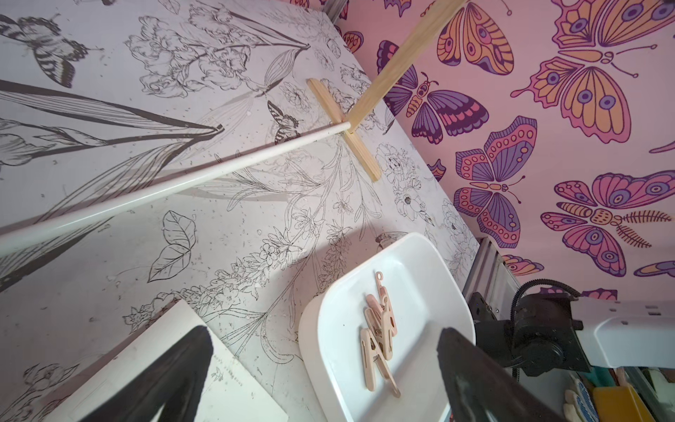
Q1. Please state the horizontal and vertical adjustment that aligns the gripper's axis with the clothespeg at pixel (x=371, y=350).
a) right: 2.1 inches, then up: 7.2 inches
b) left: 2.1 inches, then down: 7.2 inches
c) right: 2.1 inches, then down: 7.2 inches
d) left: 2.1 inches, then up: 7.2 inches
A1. c)

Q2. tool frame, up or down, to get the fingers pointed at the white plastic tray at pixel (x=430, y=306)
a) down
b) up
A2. a)

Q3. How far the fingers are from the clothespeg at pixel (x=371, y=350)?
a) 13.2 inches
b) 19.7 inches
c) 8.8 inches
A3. c)

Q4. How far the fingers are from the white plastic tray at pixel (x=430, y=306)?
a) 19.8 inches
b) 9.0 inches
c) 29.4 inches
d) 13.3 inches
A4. d)

